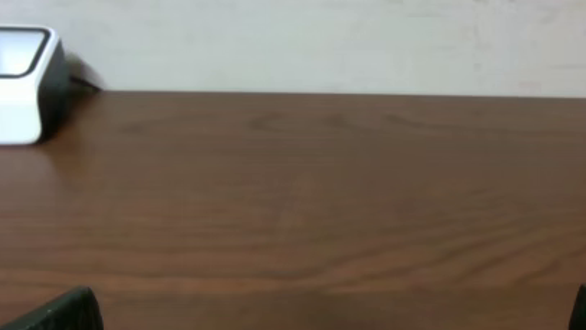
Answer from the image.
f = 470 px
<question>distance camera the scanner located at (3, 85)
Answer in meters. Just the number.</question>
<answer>0.451</answer>
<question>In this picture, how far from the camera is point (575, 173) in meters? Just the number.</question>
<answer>0.443</answer>
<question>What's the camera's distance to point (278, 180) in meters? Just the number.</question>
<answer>0.427</answer>
